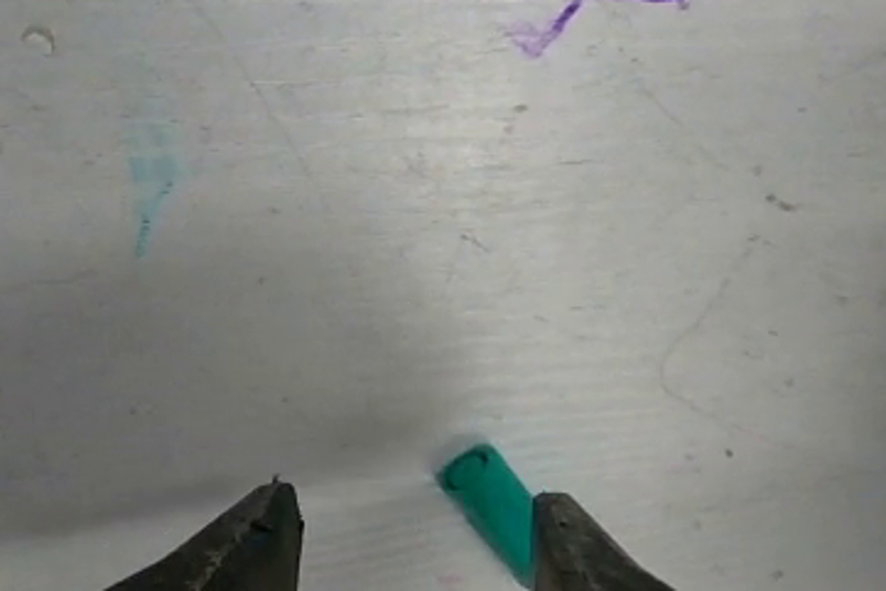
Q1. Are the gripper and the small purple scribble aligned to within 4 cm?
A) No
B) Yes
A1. A)

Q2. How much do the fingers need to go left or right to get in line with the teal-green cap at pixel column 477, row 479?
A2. Right 1.1 cm.

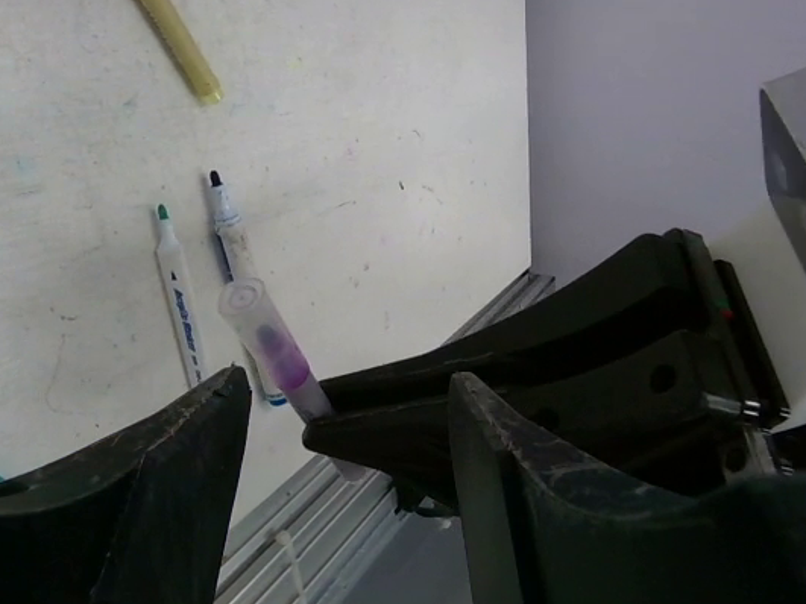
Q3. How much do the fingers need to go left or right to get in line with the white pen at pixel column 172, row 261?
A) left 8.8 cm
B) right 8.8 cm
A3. A)

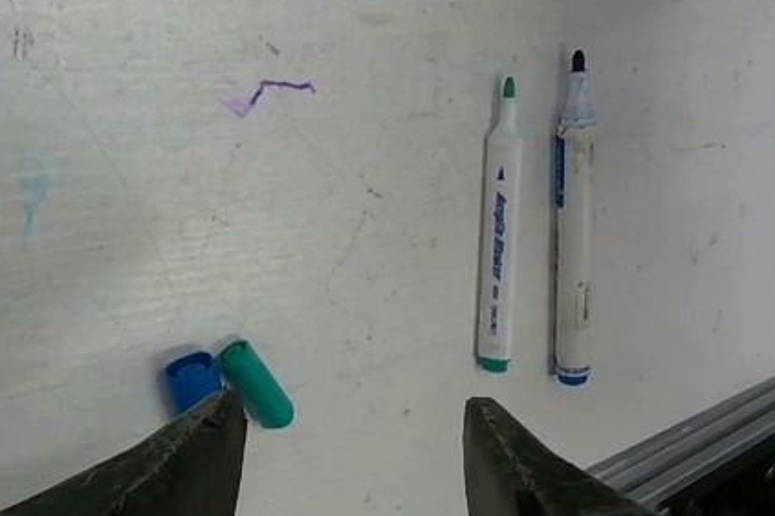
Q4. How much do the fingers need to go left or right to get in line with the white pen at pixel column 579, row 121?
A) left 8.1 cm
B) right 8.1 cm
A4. B)

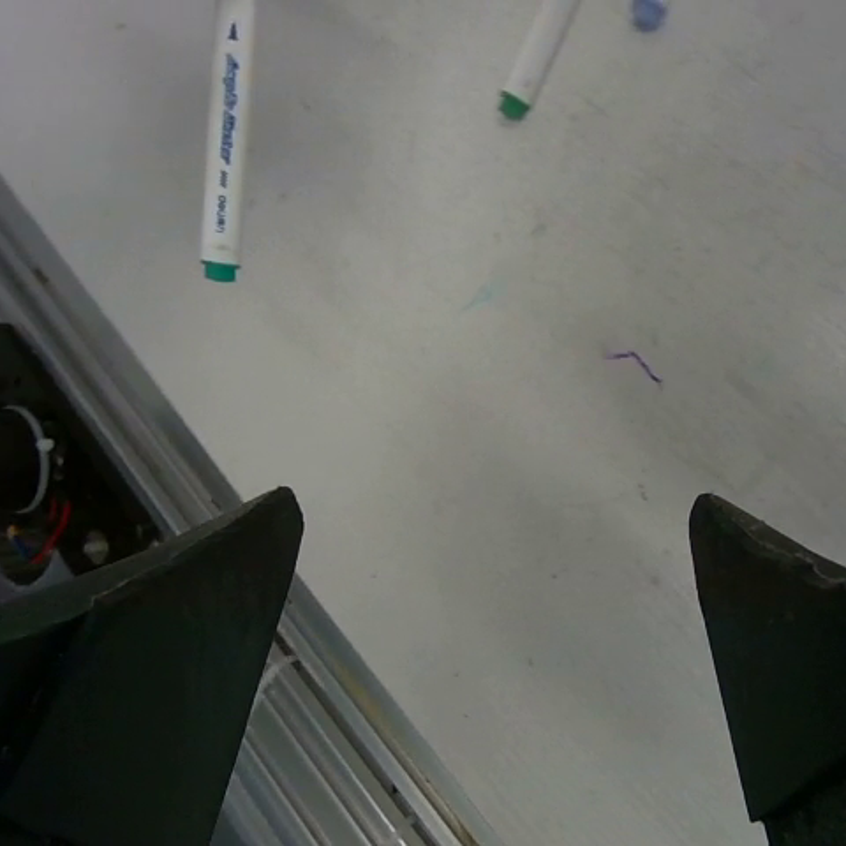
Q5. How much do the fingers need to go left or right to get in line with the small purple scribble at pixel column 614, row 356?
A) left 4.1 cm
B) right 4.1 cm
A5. B)

